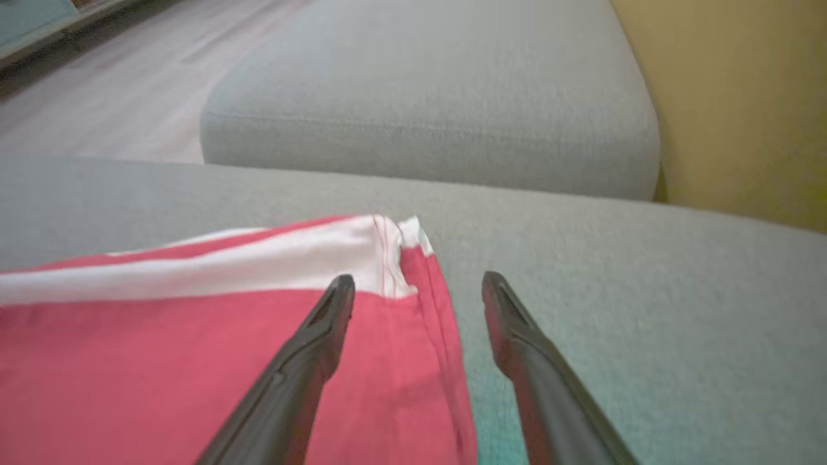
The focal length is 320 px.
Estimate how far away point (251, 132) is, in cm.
36.8
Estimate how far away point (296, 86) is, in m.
0.359
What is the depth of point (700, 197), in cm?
31.8
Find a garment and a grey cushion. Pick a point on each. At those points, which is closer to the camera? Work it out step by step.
Garment: pixel (208, 288), depth ~ 14.7 cm
Grey cushion: pixel (460, 91), depth ~ 32.4 cm
Compare the depths: 14.7 < 32.4
Closer: garment
